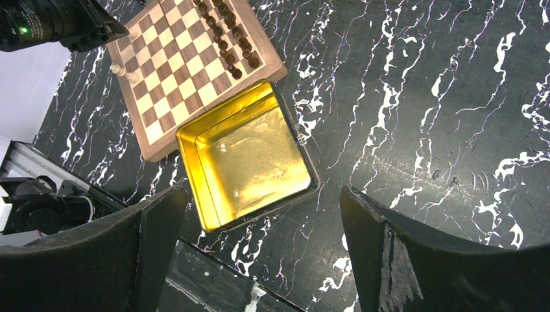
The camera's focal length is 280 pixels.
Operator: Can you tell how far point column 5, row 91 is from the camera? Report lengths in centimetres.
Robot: around 62.2 cm
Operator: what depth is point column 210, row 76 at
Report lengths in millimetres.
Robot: around 463 mm
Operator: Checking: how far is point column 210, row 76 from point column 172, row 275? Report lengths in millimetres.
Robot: around 332 mm
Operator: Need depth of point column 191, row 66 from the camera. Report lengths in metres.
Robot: around 0.481 m
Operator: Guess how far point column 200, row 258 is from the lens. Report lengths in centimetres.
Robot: around 44.8 cm
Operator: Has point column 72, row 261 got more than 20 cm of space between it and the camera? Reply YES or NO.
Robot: NO
